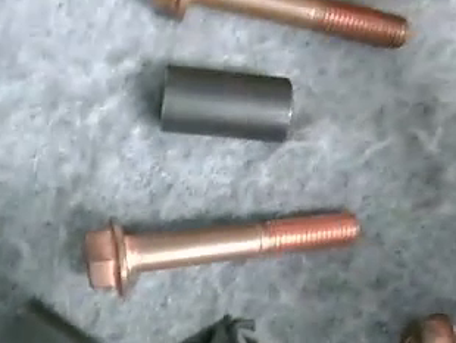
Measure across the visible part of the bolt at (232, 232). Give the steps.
Real size ≈ 6.8 cm
Opposite edges: (87, 265), (334, 210)
Size in pixels = √((334 − 87)² + (265 − 210)²) = 253 px
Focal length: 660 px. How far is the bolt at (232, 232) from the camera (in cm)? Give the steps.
Depth = focal length × real size ÷ size in pixels = 660 × 6.8 ÷ 253 = 17.7 cm
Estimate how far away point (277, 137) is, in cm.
17.6
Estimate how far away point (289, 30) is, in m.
0.187
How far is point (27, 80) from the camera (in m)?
0.174
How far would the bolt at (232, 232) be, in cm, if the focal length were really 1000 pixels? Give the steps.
Depth = focal length × real size ÷ size in pixels = 1000 × 6.8 ÷ 253 = 26.9 cm
